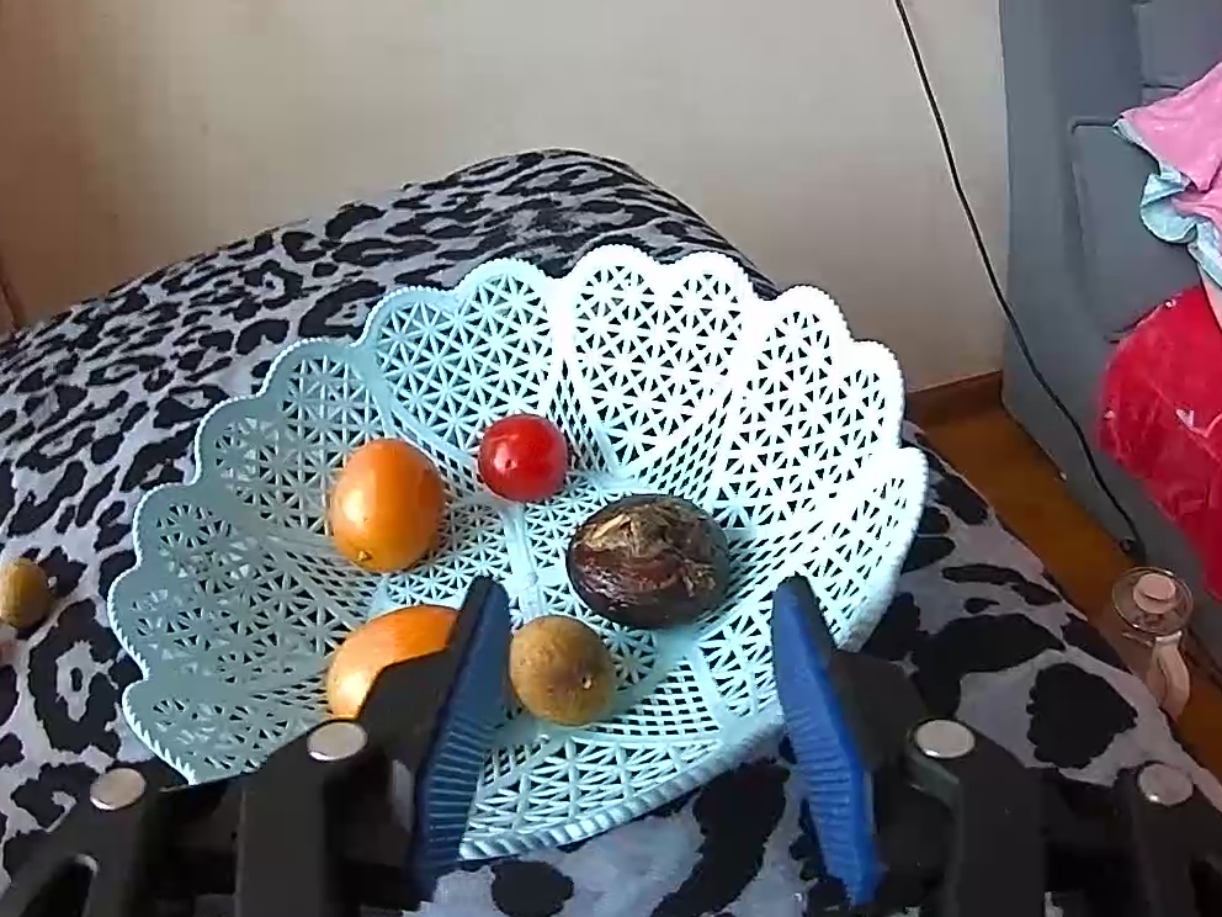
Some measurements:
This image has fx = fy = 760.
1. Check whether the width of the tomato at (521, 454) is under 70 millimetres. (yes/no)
yes
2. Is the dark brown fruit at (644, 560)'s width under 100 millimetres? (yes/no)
yes
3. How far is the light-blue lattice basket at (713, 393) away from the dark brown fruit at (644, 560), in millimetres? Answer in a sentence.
The light-blue lattice basket at (713, 393) and the dark brown fruit at (644, 560) are 75 millimetres apart.
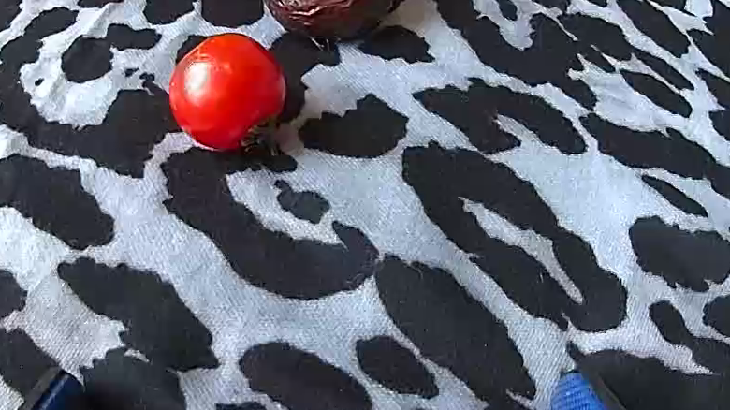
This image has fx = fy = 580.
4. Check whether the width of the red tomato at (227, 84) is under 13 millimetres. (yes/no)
no
